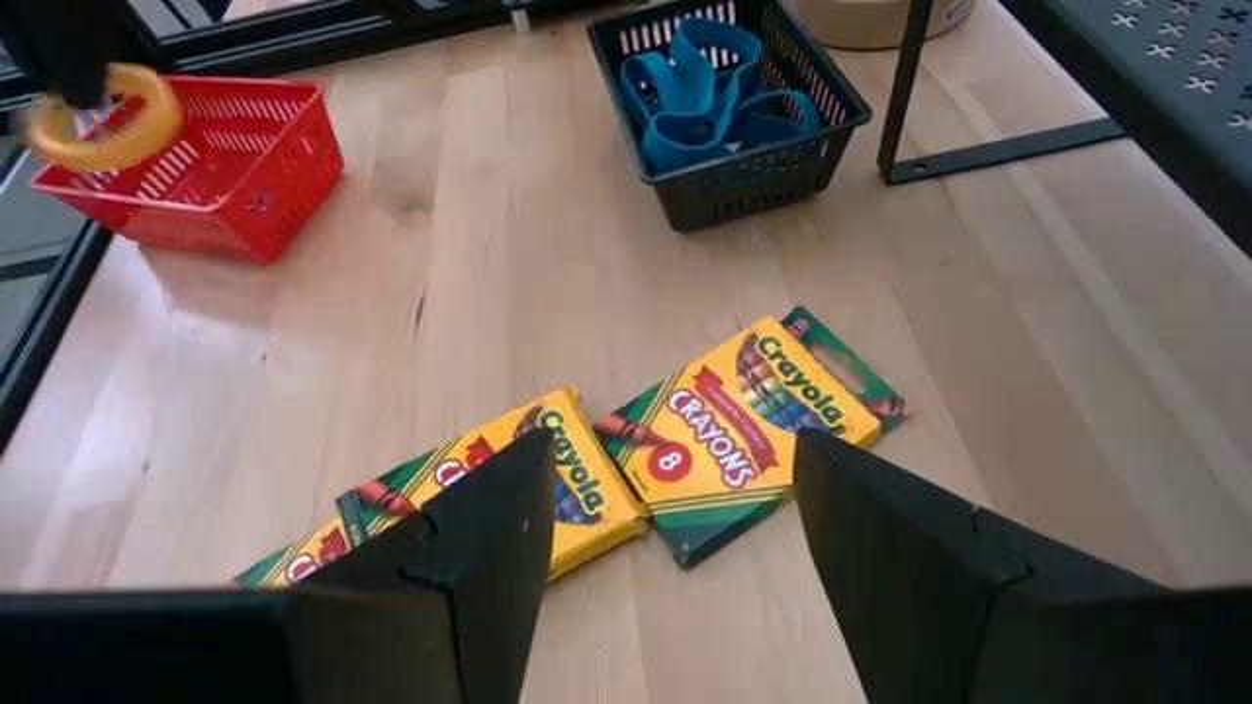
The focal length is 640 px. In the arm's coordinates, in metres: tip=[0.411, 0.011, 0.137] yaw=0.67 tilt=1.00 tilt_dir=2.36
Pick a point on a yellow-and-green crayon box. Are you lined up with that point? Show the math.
Yellow-and-green crayon box: pixel (701, 437)
Spot straight below the gripper: (726, 641)
Gap right in the picture ≈ -0.003 m
Gap up in the picture ≈ 0.077 m
Picture right, in the arm's axes = (cos(yaw), sin(yaw)) = (cos(0.67), sin(0.67)) = (0.784, 0.621)
Picture up, in the arm's axes = (-sin(yaw), cos(yaw)) = (-0.621, 0.784)
Move = gap right · picture right + gap up · picture up = -0.003 · (0.784, 0.621) + 0.077 · (-0.621, 0.784) = (-0.050, 0.059) m
Goal = tip + move = (0.411, 0.011) + (-0.050, 0.059) = (0.361, 0.070) m
Distance to move = √((-0.050)² + 0.059²) = 0.077 m
Lined up (within 0.02 m)? 0.077 ≥ 0.02, so no
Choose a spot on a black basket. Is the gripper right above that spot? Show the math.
Black basket: pixel (758, 178)
Spot straight below the gripper: (726, 641)
Gap right in the picture ≈ 0.036 m
Gap up in the picture ≈ 0.205 m
Picture right, in the arm's axes = (cos(yaw), sin(yaw)) = (cos(0.67), sin(0.67)) = (0.784, 0.621)
Picture up, in the arm's axes = (-sin(yaw), cos(yaw)) = (-0.621, 0.784)
Move = gap right · picture right + gap up · picture up = 0.036 · (0.784, 0.621) + 0.205 · (-0.621, 0.784) = (-0.099, 0.183) m
Goal = tip + move = (0.411, 0.011) + (-0.099, 0.183) = (0.312, 0.194) m
Distance to move = √((-0.099)² + 0.183²) = 0.208 m
Lined up (within 0.02 m)? 0.208 ≥ 0.02, so no
